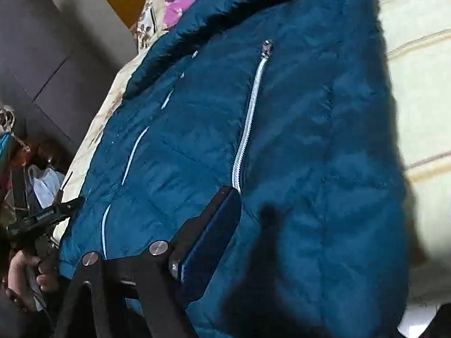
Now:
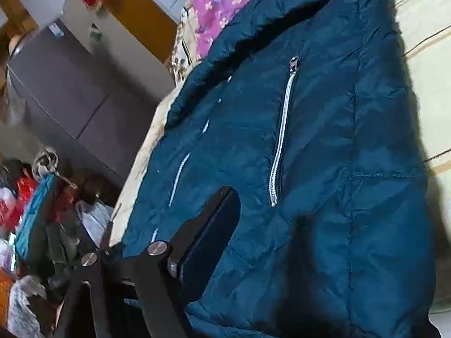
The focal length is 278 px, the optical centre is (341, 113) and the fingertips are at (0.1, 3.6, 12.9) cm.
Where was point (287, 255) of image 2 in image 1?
[251, 253]
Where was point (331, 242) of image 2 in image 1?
[301, 245]
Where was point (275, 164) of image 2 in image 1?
[239, 153]
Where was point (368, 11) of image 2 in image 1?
[351, 5]
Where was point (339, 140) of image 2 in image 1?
[313, 137]
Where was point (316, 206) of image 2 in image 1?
[285, 205]
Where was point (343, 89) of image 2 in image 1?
[320, 83]
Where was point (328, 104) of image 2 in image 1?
[302, 97]
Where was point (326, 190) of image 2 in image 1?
[297, 189]
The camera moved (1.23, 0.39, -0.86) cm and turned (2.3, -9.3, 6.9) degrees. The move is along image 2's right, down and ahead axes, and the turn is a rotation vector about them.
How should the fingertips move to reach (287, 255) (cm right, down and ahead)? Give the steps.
In image 1: (251, 253)
Lens distortion: too large to triangulate
Depth ≈ 12.0 cm
Right of the camera ≈ -2.6 cm
Down from the camera ≈ 6.9 cm
Offset = (right, down, depth) - fingertips = (-2.6, 6.9, 12.0) - (0.1, 3.6, 12.9) = (-2.7, 3.3, -0.9) cm
Between the fingers? no
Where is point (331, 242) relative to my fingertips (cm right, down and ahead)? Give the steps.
In image 1: (301, 245)
Lens distortion: large, but it has little effect on this depth
With the camera's turn undone = (301, 245) rotated by (-2.3, 9.3, -6.9) degrees = (363, 259)
Disparity in x = 363 - 331 = 32 px
Pixels from centre = 363 - 341 = 22 px
Depth = (focal length · move right - pixels from centre · move ahead) / disparity = (278 · 1.23 - 22 · (-0.86)) / 32 = (341.94 - (-18.92)) / 32 = 360.86 / 32 = 11.3 cm
Right of the camera ≈ -0.5 cm
Down from the camera ≈ 5.7 cm
Offset = (right, down, depth) - fingertips = (-0.5, 5.7, 11.3) - (0.1, 3.6, 12.9) = (-0.6, 2.1, -1.6) cm
Between the fingers? maybe
